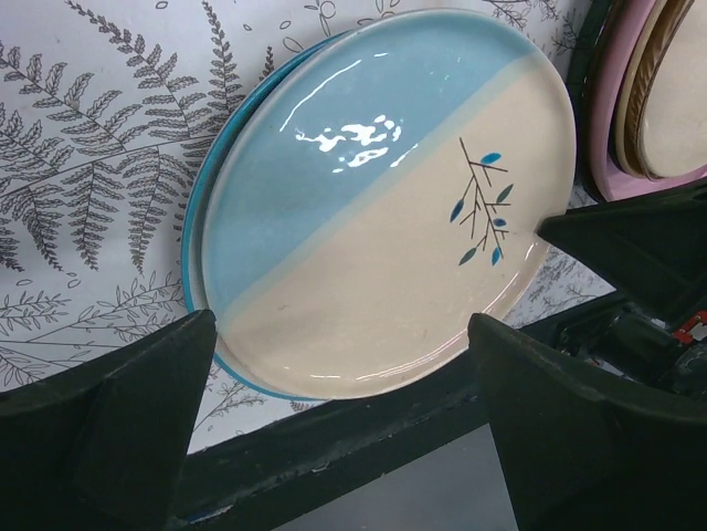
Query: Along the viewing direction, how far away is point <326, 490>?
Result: 35.3cm
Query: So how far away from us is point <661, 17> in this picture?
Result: 21.7cm
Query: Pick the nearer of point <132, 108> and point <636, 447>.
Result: point <636, 447>
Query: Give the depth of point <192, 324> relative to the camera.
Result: 13.0cm
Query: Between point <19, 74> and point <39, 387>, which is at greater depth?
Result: point <19, 74>
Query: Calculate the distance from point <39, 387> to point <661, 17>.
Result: 29.7cm
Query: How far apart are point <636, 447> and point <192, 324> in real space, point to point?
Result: 11.2cm
